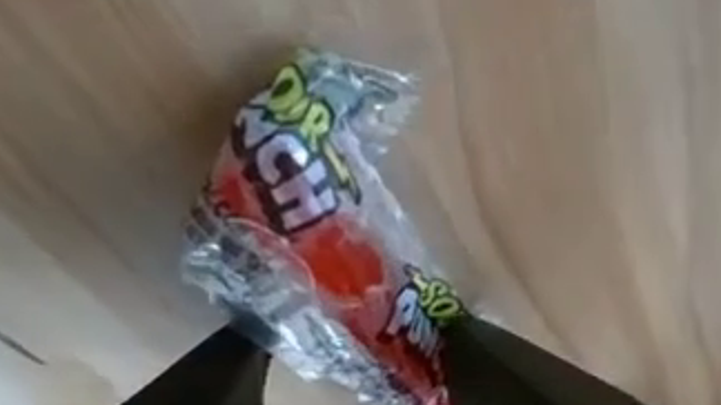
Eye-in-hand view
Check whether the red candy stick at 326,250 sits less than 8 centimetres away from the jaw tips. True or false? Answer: True
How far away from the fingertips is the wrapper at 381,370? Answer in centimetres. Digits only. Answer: 1.1
